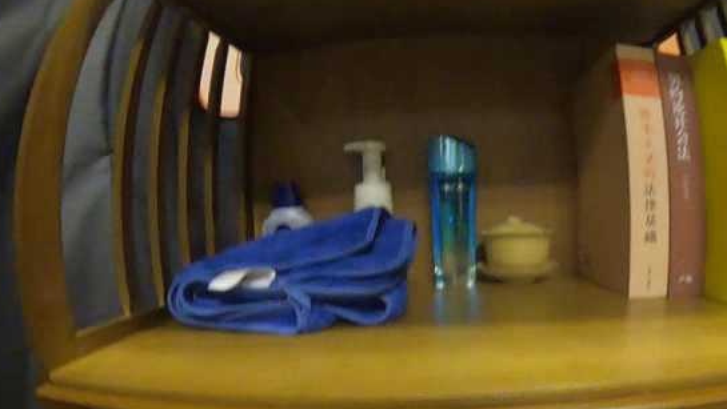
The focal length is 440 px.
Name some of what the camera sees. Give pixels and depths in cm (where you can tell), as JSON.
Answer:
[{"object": "folded blue towel", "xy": [296, 281], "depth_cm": 30.3}, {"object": "white pump bottle", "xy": [370, 177], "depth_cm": 52.8}, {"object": "small bottle", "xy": [286, 208], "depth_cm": 54.0}, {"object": "small lidded cup", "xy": [516, 248], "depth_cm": 43.6}, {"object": "tall blue glass", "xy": [452, 211]}, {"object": "countertop", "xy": [463, 355], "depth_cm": 21.8}]

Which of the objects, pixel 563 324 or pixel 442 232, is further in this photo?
pixel 442 232

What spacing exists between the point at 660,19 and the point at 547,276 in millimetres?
422

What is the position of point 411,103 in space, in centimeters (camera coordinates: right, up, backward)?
(5.6, 15.5, -56.2)

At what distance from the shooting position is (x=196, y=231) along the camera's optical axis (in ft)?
1.52

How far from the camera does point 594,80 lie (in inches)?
16.57

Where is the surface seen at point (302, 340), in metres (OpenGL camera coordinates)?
(-0.043, -0.099, -0.272)

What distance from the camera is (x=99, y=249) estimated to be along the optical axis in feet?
2.80

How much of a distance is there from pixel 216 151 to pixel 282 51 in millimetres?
217

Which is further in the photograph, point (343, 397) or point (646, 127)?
point (646, 127)

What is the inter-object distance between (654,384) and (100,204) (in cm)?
105.0

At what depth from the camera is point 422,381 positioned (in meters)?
0.18

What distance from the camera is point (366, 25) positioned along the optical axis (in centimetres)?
54.0

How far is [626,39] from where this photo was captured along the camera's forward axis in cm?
50.0

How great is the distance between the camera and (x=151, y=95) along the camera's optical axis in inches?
15.21

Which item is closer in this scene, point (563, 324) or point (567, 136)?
point (563, 324)

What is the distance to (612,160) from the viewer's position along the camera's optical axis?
38.1 centimetres

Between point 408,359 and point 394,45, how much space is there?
1.647 feet
